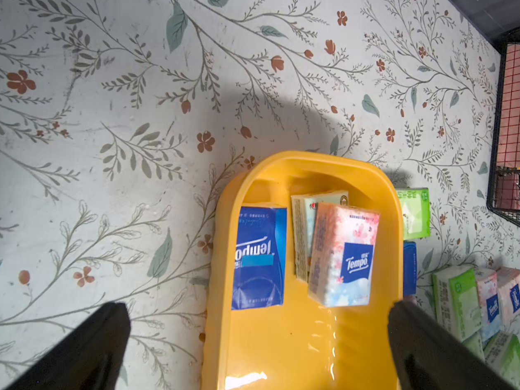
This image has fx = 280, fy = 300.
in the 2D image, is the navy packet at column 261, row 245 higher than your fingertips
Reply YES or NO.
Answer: YES
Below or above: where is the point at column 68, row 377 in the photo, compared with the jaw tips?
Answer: below
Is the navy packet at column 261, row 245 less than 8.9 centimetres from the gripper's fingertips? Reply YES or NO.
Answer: NO
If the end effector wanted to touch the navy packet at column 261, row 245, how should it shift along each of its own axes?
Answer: right by 0.6 centimetres; down by 6.1 centimetres; forward by 9.7 centimetres
